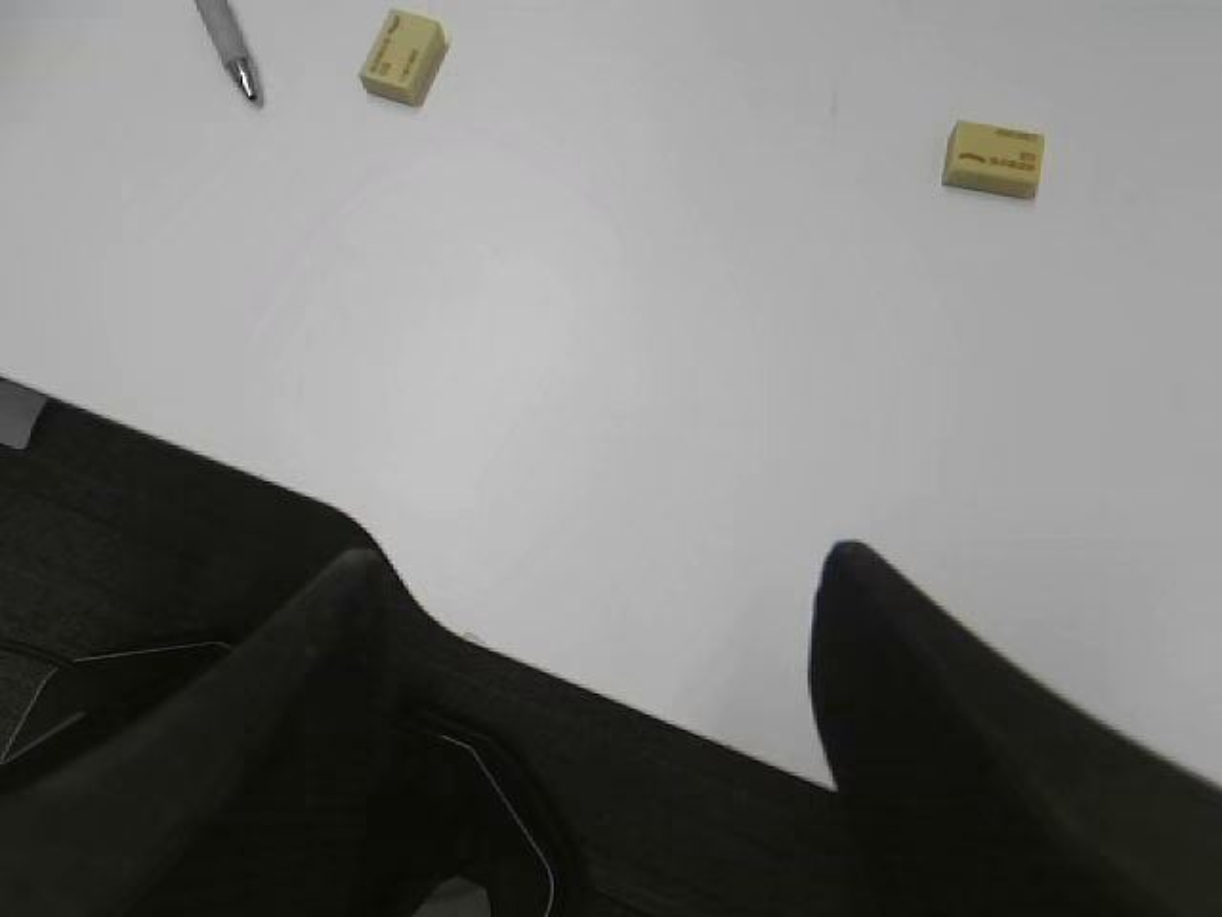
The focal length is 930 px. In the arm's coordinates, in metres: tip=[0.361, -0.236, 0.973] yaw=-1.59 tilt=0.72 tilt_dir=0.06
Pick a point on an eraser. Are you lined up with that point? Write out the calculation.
Eraser: at (999, 161)
Spot straight below the gripper: (635, 671)
Offset right in the image: about 0.133 m
Offset up in the image: about 0.176 m
Image right, in the arm's axes = (cos(yaw), sin(yaw)) = (cos(-1.59), sin(-1.59)) = (-0.019, -1.000)
Image up, in the arm's axes = (-sin(yaw), cos(yaw)) = (1.000, -0.019)
Move = offset right * image right + offset up * image up = 0.133 * (-0.019, -1.000) + 0.176 * (1.000, -0.019) = (0.173, -0.136) m
Target = tip + move = (0.361, -0.236) + (0.173, -0.136) = (0.534, -0.372) m
Length of the move = sqrt(0.173^2 + (-0.136)^2) = 0.220 m
Lined up (within 0.02 m)? 0.220 >= 0.02, so no
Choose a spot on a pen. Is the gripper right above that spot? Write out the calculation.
Pen: at (231, 56)
Spot straight below the gripper: (635, 671)
Offset right in the image: about -0.152 m
Offset up in the image: about 0.231 m
Image right, in the arm's axes = (cos(yaw), sin(yaw)) = (cos(-1.59), sin(-1.59)) = (-0.019, -1.000)
Image up, in the arm's axes = (-sin(yaw), cos(yaw)) = (1.000, -0.019)
Move = offset right * image right + offset up * image up = -0.152 * (-0.019, -1.000) + 0.231 * (1.000, -0.019) = (0.234, 0.148) m
Target = tip + move = (0.361, -0.236) + (0.234, 0.148) = (0.595, -0.088) m
Length of the move = sqrt(0.234^2 + 0.148^2) = 0.277 m
Lined up (within 0.02 m)? 0.277 >= 0.02, so no
